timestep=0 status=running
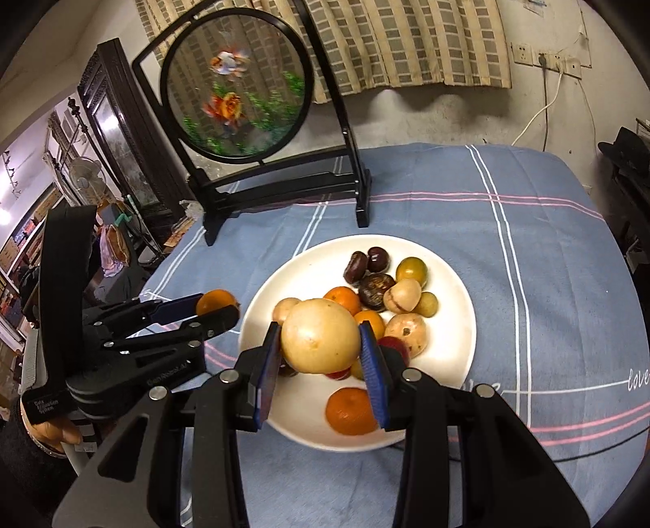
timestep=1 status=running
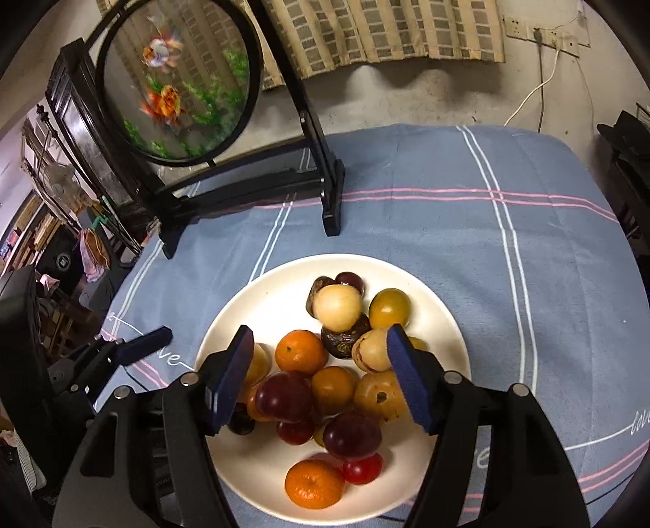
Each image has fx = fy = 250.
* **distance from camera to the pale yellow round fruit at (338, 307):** 0.19 m
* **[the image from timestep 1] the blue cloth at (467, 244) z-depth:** 0.23 m
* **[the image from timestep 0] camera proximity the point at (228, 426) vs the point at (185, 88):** The point at (228, 426)
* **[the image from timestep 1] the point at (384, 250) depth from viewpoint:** 0.27 m
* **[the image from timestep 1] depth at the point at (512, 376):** 0.15 m
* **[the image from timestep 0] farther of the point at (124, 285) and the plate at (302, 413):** The point at (124, 285)
